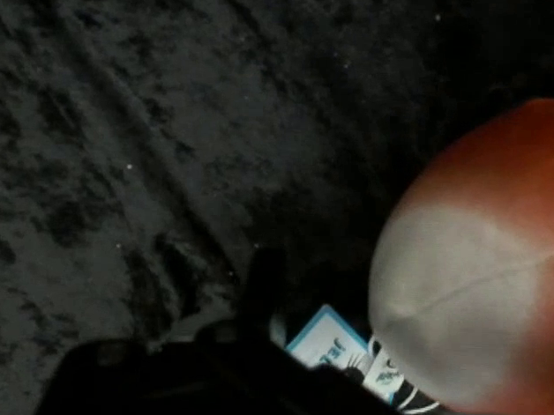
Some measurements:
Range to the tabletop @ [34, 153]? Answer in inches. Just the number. 7.6
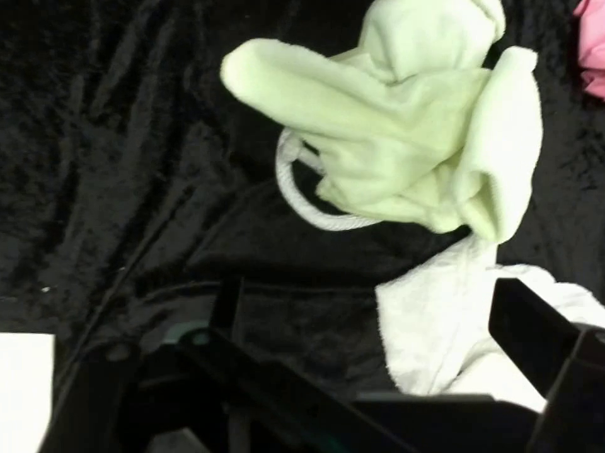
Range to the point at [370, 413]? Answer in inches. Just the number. 3.6
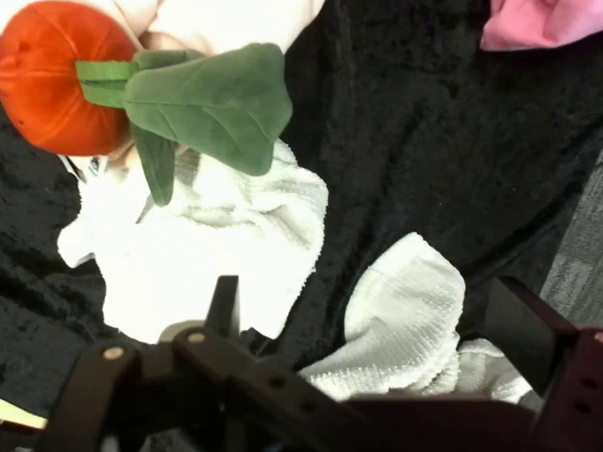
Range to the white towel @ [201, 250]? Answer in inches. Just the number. 12.0
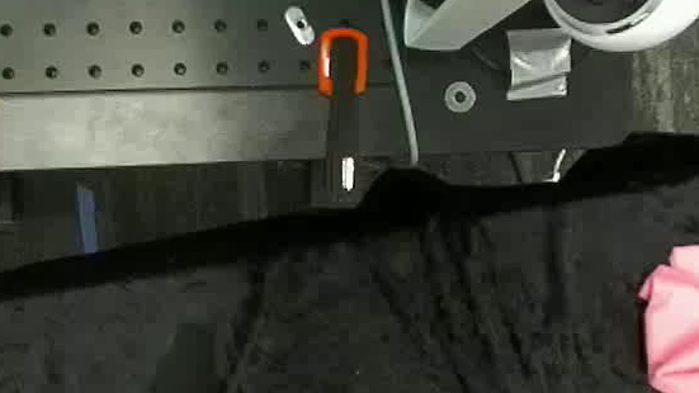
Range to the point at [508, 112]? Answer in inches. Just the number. 23.7
